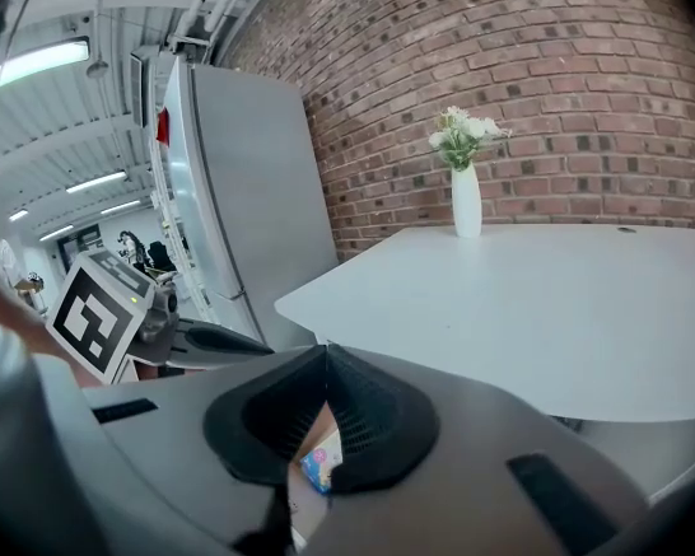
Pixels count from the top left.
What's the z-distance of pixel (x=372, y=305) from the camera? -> 28.8 cm.
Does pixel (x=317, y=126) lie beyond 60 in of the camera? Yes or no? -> No.
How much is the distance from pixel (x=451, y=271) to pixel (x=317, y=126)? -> 89.1 cm.
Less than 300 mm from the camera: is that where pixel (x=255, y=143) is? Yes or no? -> No.
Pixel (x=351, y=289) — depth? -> 35.2 cm.
